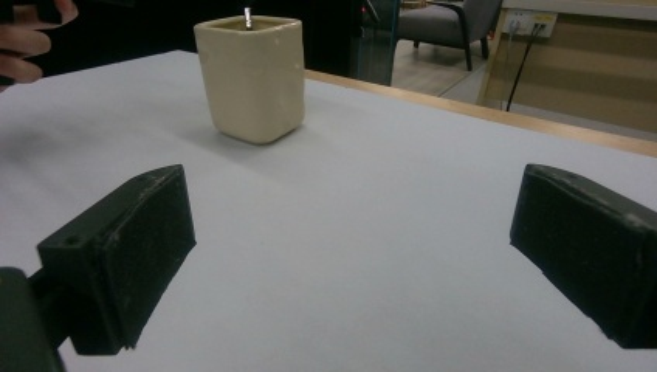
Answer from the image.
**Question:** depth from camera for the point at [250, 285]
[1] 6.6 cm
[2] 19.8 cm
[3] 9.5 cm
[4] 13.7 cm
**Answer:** 2

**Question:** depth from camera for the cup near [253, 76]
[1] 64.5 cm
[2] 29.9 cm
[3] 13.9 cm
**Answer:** 2

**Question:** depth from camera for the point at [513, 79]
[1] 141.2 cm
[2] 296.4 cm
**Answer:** 1

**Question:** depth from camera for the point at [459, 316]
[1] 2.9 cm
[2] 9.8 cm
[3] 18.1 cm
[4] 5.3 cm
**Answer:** 3

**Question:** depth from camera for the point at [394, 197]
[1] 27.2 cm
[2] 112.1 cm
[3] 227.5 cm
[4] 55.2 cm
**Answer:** 1

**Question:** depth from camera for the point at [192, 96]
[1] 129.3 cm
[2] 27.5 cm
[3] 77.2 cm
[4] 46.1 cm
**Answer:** 4

